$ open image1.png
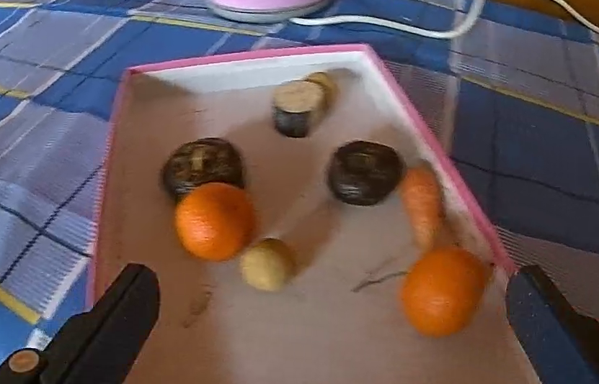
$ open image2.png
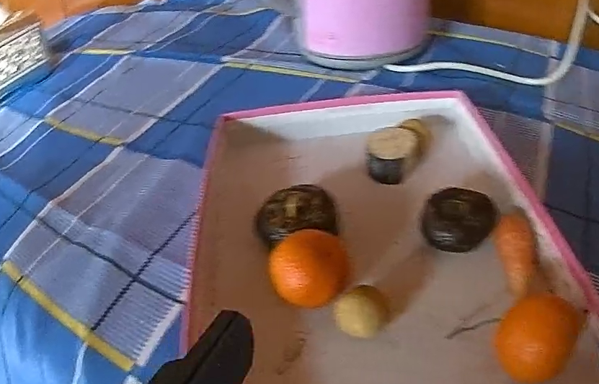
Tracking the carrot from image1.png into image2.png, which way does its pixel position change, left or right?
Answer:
Right.
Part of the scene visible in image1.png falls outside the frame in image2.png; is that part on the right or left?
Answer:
Right.
